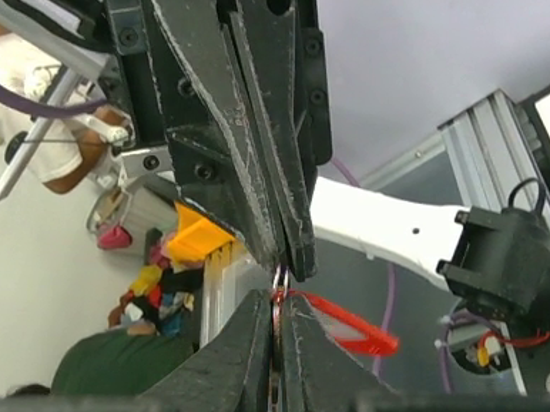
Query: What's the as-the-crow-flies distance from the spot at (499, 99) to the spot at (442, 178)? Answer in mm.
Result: approximately 121 mm
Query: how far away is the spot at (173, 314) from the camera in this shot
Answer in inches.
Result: approximately 94.0 in
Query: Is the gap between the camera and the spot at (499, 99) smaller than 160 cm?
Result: yes
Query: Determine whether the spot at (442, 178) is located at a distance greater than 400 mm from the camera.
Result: yes
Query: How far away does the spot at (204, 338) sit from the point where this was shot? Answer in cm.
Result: approximately 93.3 cm
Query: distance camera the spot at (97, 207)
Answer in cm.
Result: approximately 277.2 cm
